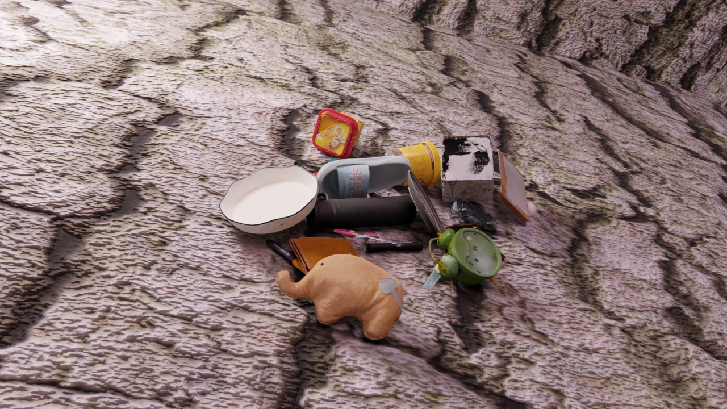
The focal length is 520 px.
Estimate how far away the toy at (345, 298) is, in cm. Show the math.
Edge pixels: (276, 273), (400, 315)
Real size parallel to the image plane ≈ 23.1 cm
Size in the image = √((400 - 276)² + (315 - 273)²) = 131 px
Depth = focal length × real size / size in the image = 520 × 23.1 / 131 = 91.7 cm
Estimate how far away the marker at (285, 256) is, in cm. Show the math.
Edge pixels: (266, 241), (305, 272)
Real size parallel to the image plane ≈ 9.7 cm
Size in the image = √((305 - 266)² + (272 - 241)²) = 50 px
Depth = focal length × real size / size in the image = 520 × 9.7 / 50 = 100.9 cm
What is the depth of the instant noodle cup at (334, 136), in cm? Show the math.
Edge pixels: (314, 126), (357, 140)
Real size parallel to the image plane ≈ 12.2 cm
Size in the image = √((357 - 314)² + (140 - 126)²) = 45 px
Depth = focal length × real size / size in the image = 520 × 12.2 / 45 = 141.0 cm
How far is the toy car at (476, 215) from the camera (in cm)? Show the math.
Edge pixels: (452, 204), (496, 226)
Real size parallel to the image plane ≈ 12.3 cm
Size in the image = √((496 - 452)² + (226 - 204)²) = 49 px
Depth = focal length × real size / size in the image = 520 × 12.3 / 49 = 130.5 cm
